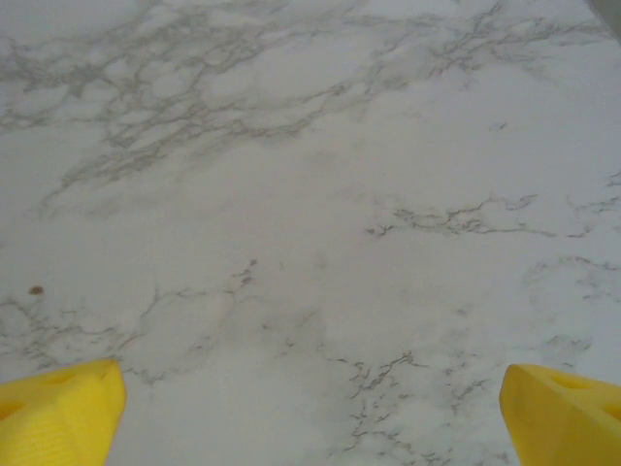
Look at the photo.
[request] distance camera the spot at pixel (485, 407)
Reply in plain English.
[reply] The camera is 17.3 cm from the spot at pixel (485, 407).
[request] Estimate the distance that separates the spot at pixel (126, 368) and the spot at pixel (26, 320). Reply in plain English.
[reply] Roughly 6.5 cm in a straight line.
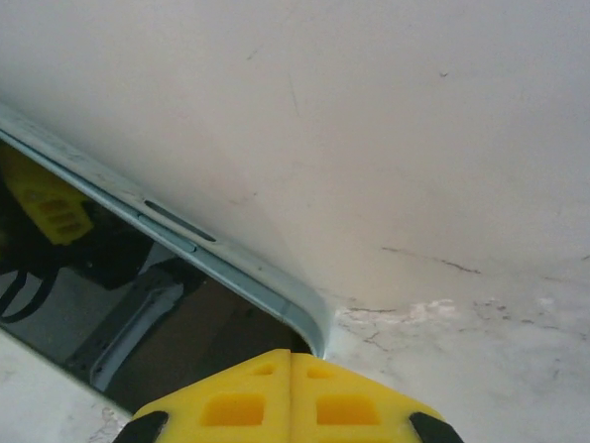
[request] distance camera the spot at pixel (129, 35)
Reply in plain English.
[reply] The camera is 10.0 cm from the spot at pixel (129, 35).
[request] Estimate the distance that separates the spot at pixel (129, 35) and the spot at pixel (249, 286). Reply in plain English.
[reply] Roughly 7.2 cm in a straight line.
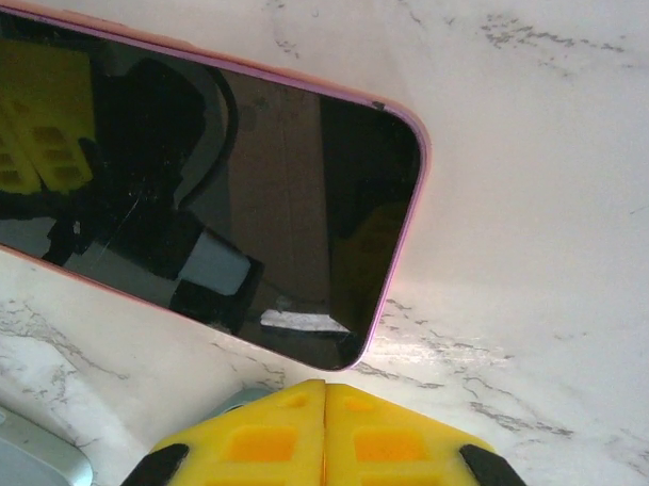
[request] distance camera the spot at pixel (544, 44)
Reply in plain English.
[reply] The camera is 9.5 cm from the spot at pixel (544, 44).
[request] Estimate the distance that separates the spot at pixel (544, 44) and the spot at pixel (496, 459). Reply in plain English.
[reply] Roughly 8.8 cm in a straight line.
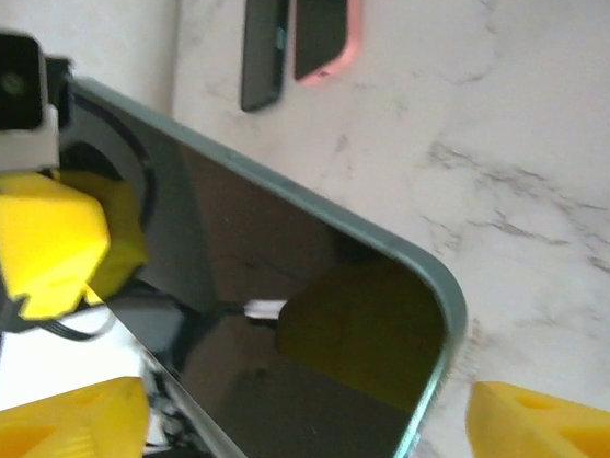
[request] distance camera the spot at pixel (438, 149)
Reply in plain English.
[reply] The camera is 22.6 cm from the spot at pixel (438, 149).
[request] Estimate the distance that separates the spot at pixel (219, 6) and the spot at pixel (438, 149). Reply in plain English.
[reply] Roughly 42.0 cm in a straight line.
